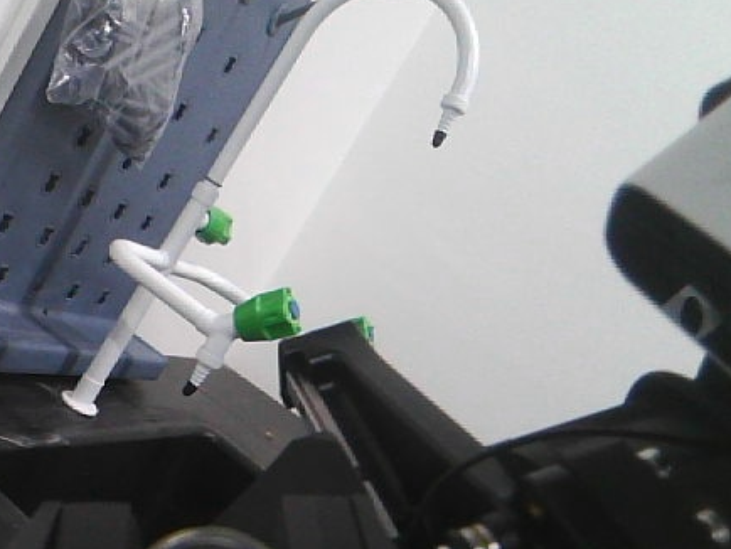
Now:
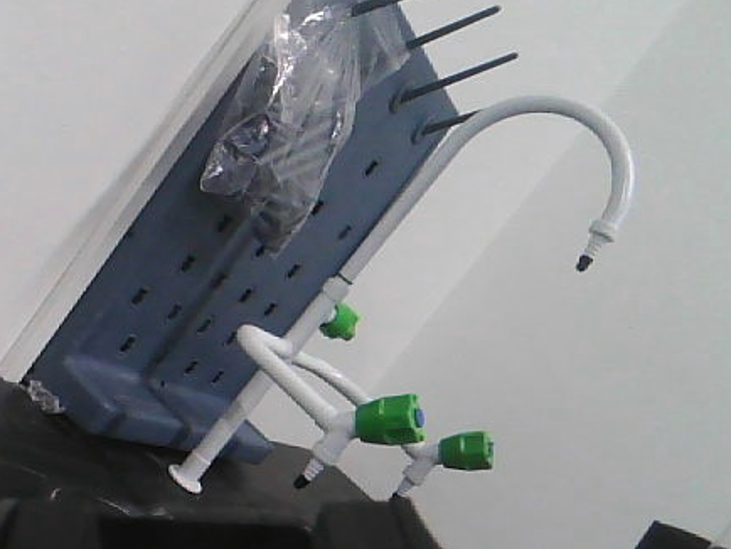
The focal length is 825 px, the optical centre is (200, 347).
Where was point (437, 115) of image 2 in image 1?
[289, 3]
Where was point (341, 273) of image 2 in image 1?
[208, 176]
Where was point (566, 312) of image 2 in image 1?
[437, 194]
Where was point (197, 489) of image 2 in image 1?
[93, 411]
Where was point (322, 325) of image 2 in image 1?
[197, 232]
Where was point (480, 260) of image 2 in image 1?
[352, 151]
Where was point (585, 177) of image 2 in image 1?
[443, 58]
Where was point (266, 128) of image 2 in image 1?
[109, 28]
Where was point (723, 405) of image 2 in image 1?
[585, 265]
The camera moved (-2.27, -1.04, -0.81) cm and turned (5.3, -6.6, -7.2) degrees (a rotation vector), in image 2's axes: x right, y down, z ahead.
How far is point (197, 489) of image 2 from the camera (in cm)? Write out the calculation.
Match in image 1: (93, 411)
Lens distortion: small
With the camera's turn undone = (93, 411) rotated by (-5.3, 6.6, 7.2) degrees = (176, 479)
Parallax in x = 176 - 197 = -21 px
Pixels from centre = 176 - 200 = -24 px
Depth = (focal length · move right - pixels from centre · move ahead) / parallax = (825 · (-2.27) - (-24) · (-0.81)) / (-21) = (-1872.75 - 19.44) / (-21) = -1892.19 / (-21) = 90.1 cm
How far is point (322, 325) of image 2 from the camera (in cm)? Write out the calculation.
Match in image 1: (197, 232)
Lens distortion: small
With the camera's turn undone = (197, 232) rotated by (-5.3, 6.6, 7.2) degrees = (302, 315)
Parallax in x = 302 - 322 = -20 px
Pixels from centre = 302 - 200 = 102 px
Depth = (focal length · move right - pixels from centre · move ahead) / parallax = (825 · (-2.27) - 102 · (-0.81)) / (-20) = (-1872.75 - (-82.62)) / (-20) = -1790.13 / (-20) = 89.5 cm
